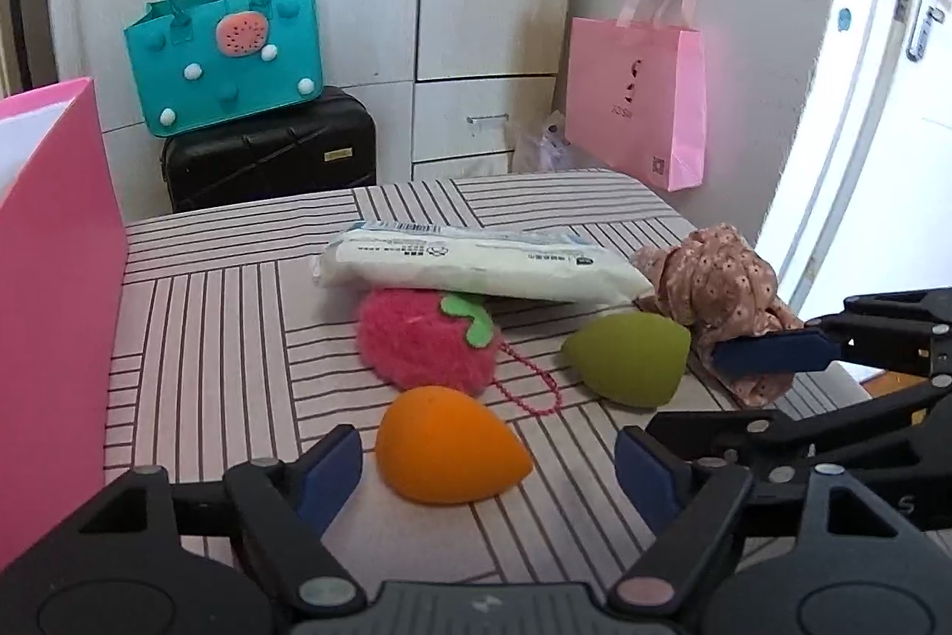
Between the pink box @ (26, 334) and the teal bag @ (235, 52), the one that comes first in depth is the pink box.
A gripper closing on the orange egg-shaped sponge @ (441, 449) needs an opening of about 0.047 m.
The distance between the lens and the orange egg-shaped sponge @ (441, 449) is 0.162 m.
